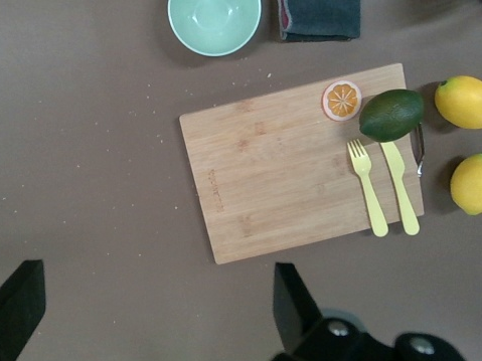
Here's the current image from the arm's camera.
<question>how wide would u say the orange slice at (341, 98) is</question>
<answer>2.2 inches</answer>
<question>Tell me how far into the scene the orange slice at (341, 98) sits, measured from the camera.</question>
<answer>21.9 inches</answer>
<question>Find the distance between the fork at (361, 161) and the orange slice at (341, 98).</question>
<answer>3.8 inches</answer>
